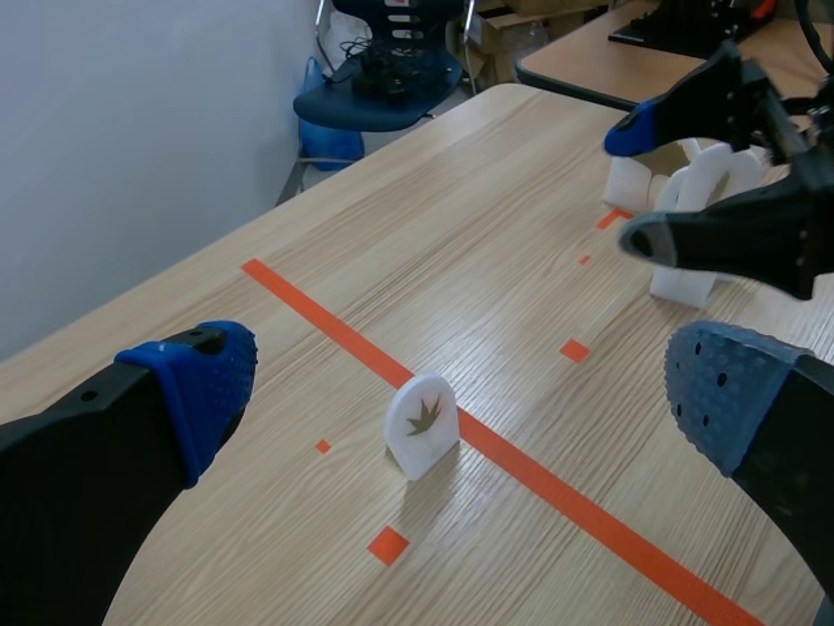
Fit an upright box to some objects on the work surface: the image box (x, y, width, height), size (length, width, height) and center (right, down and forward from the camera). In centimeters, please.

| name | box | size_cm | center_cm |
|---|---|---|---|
| white plastic coaster | [384, 373, 76, 107] | [5.4, 1.8, 8.4] | [0.5, 7.8, 33.7] |

